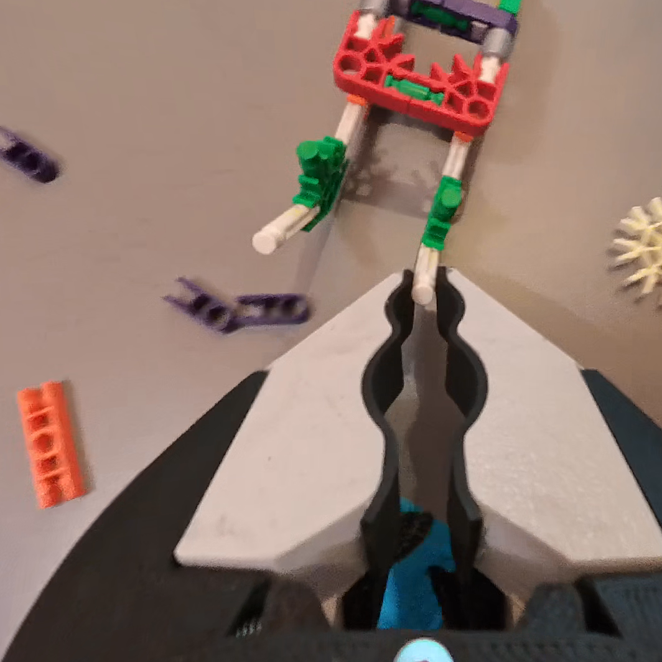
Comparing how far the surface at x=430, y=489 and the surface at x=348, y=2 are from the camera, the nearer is the surface at x=430, y=489.
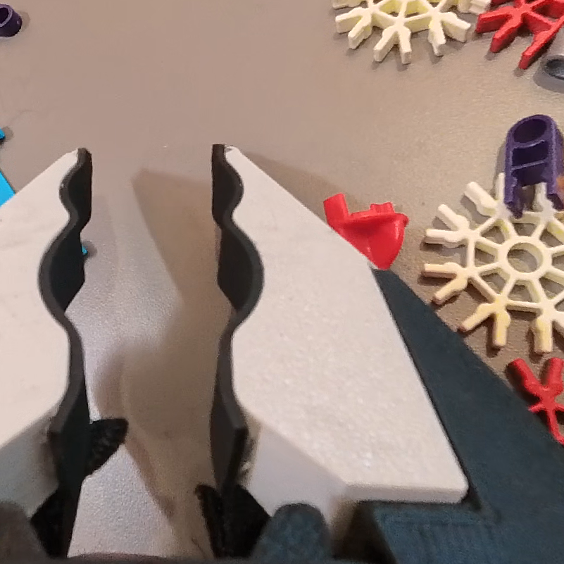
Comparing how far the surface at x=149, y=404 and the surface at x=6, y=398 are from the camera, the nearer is the surface at x=6, y=398.
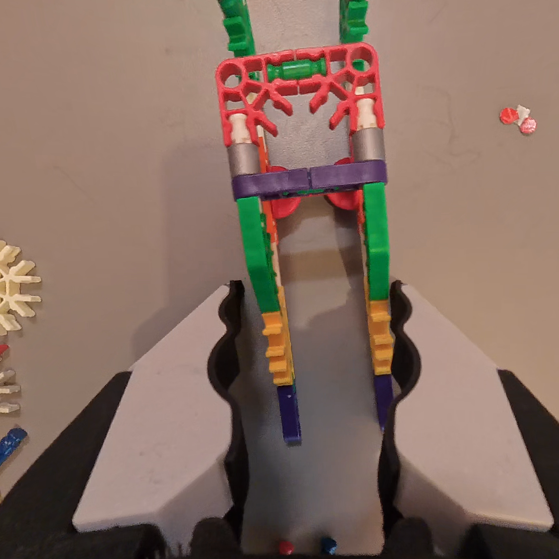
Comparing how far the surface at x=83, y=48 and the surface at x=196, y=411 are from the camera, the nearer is the surface at x=196, y=411.
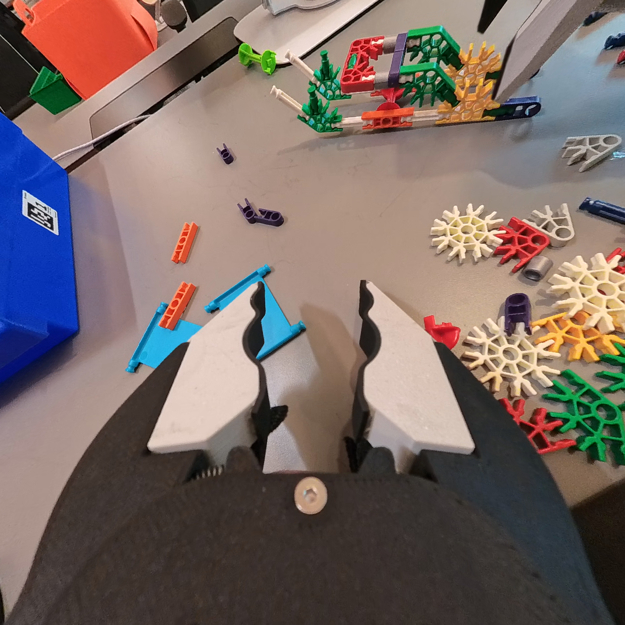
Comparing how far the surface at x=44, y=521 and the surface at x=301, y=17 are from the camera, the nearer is the surface at x=44, y=521.
